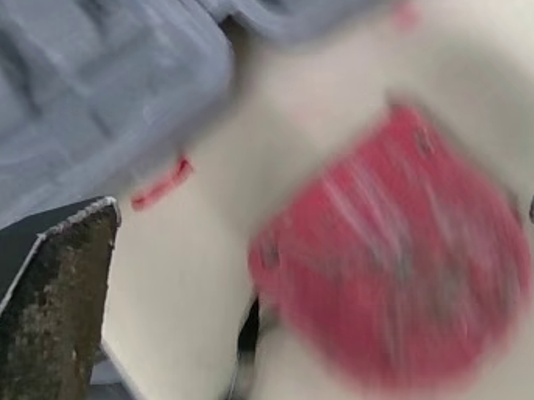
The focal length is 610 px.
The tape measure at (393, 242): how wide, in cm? 5.9 centimeters
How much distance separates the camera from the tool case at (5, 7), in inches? 7.4 inches
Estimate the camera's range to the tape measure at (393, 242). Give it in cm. 14.9 centimeters
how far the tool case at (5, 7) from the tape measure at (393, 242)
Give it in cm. 13.6 centimeters
